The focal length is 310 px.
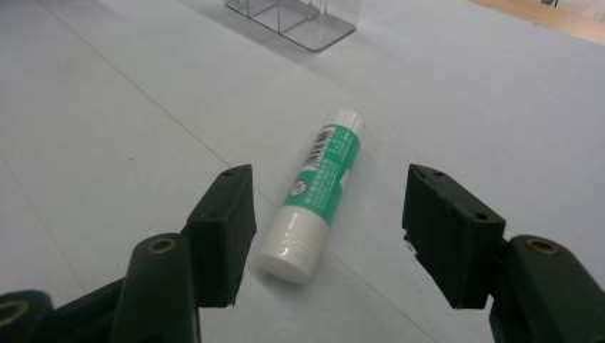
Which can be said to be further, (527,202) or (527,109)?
(527,109)

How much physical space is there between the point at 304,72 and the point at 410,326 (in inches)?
7.26

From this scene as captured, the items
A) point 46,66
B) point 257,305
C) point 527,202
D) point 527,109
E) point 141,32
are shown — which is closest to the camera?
point 257,305

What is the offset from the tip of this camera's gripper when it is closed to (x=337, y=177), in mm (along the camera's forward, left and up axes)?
(41, -9, 3)

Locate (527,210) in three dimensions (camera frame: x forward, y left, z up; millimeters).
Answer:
(169, -124, -22)

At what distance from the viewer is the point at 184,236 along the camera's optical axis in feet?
0.23

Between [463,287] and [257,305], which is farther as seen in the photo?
[257,305]

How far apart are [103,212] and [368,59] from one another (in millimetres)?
214

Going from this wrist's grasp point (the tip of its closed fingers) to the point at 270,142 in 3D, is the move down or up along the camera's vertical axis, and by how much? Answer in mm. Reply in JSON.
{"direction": "up", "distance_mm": 25}

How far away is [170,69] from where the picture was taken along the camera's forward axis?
0.24 meters

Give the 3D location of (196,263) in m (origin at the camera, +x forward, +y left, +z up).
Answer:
(0.071, 0.024, -0.021)

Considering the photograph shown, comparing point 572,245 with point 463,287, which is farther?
point 572,245

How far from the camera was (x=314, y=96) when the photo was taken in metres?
0.22

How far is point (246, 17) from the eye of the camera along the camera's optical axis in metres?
0.29

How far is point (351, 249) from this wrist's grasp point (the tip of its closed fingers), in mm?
56

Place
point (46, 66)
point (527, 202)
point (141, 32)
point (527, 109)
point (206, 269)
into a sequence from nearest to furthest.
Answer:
1. point (206, 269)
2. point (527, 202)
3. point (527, 109)
4. point (46, 66)
5. point (141, 32)

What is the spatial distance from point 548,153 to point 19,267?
0.987ft

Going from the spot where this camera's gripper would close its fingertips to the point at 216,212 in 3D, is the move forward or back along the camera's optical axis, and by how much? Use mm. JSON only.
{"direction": "back", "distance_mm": 40}

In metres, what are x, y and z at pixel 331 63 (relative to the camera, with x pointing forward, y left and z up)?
(0.247, -0.024, 0.085)

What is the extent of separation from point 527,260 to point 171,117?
0.680ft

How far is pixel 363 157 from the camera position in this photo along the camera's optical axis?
0.624 ft

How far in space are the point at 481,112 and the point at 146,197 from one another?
8.78 inches

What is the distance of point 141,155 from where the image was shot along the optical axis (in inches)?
7.54

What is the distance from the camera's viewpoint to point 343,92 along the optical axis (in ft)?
0.74

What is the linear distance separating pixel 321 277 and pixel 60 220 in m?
0.14

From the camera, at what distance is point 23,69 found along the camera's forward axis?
244mm

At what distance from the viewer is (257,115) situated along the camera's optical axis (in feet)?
0.70
